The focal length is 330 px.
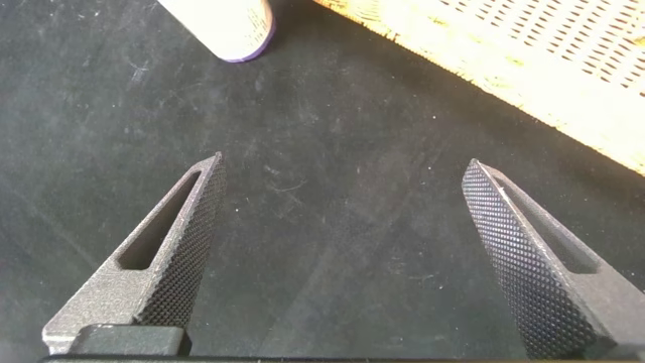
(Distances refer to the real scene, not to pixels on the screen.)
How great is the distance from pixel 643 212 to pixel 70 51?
1.660ft

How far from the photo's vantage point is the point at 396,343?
253mm

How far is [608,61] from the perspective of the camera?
23.0cm

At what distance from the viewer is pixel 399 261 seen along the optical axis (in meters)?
0.26

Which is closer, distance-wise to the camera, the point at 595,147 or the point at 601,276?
the point at 601,276

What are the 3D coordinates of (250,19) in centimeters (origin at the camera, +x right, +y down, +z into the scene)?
(-5.3, -12.5, 24.5)

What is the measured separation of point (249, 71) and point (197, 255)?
0.22 metres

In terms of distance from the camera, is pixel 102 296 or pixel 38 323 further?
pixel 38 323

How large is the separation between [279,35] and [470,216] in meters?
0.22

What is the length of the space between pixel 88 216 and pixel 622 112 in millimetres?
413

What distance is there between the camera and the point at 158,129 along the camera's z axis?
0.30 m

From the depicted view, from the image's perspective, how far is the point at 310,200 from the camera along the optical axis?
27.2 cm

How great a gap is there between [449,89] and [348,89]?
0.08m

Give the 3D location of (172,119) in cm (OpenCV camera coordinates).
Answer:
(-13.5, -6.0, 29.9)

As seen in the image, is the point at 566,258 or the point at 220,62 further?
the point at 220,62

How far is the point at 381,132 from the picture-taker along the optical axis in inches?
10.37

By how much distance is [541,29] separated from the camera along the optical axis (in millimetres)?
237

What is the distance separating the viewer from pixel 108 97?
312 millimetres

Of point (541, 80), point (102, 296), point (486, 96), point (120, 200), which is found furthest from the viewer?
point (120, 200)

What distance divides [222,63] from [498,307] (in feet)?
0.99

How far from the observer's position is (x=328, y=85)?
274 millimetres

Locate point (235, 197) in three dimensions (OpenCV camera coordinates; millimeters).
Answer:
(-74, 10, 284)

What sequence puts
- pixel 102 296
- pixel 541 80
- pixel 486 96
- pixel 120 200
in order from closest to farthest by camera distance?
pixel 102 296 < pixel 541 80 < pixel 486 96 < pixel 120 200
